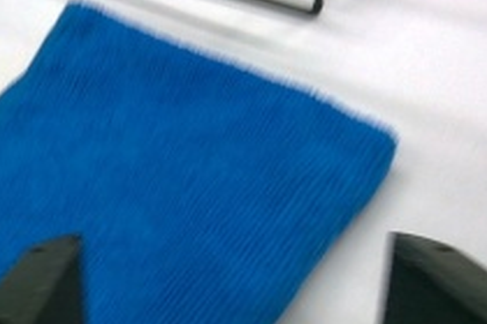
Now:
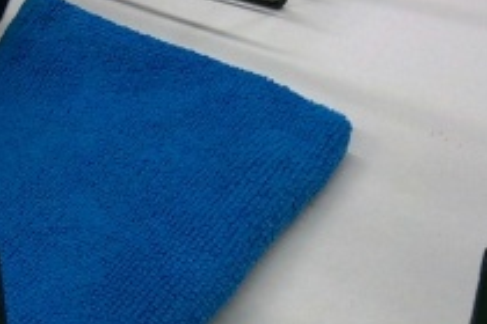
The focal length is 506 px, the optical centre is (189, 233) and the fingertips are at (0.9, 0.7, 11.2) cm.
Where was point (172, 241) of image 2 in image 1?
[227, 258]
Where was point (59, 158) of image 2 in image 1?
[104, 170]
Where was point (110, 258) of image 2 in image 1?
[164, 272]
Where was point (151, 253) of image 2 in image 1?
[207, 269]
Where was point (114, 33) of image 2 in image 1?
[154, 45]
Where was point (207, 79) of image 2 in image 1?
[250, 93]
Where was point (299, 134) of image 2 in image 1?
[345, 149]
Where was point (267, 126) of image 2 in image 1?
[314, 140]
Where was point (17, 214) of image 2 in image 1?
[65, 227]
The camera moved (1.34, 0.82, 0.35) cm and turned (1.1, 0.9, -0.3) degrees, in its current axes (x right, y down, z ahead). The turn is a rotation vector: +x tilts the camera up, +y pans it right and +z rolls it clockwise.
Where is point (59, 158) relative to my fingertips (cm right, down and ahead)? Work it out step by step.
Same point in image 1: (104, 170)
Lens distortion: small
Corrected for the turn = (104, 170) rotated by (-1.1, -0.9, 0.3) degrees = (96, 179)
Parallax in x = 96 - 59 = 37 px
Pixels from centre = 96 - 189 = -93 px
Depth = (focal length × move right - pixels from centre × move ahead) / parallax = (506 × 1.34 - (-93) × 0.35) / 37 = (678.04 - (-32.55)) / 37 = 710.59 / 37 = 19.2 cm
Right of the camera = (x - centre x) × depth / focal length = (59 - 189) × 19.2 / 506 = -4.9 cm
Down from the camera = (y - centre y) × depth / focal length = (158 - 233) × 19.2 / 506 = -2.8 cm
Offset = (right, down, depth) - fingertips = (-4.9, -2.8, 19.2) - (0.9, 0.7, 11.2) = (-5.8, -3.5, 8.0) cm
Would closing now pinch that exact spot? no
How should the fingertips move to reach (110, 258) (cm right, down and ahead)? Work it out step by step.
Same point in image 1: (164, 272)
Lens distortion: small
Corrected for the turn = (164, 272) rotated by (-1.1, -0.9, 0.3) degrees = (156, 282)
Parallax in x = 156 - 110 = 46 px
Pixels from centre = 156 - 189 = -33 px
Depth = (focal length × move right - pixels from centre × move ahead) / parallax = (506 × 1.34 - (-33) × 0.35) / 46 = (678.04 - (-11.55)) / 46 = 689.59 / 46 = 15.0 cm
Right of the camera = (x - centre x) × depth / focal length = (110 - 189) × 15.0 / 506 = -2.3 cm
Down from the camera = (y - centre y) × depth / focal length = (258 - 233) × 15.0 / 506 = 0.7 cm
Offset = (right, down, depth) - fingertips = (-2.3, 0.7, 15.0) - (0.9, 0.7, 11.2) = (-3.2, 0.0, 3.8) cm
Would closing now pinch that exact spot? no
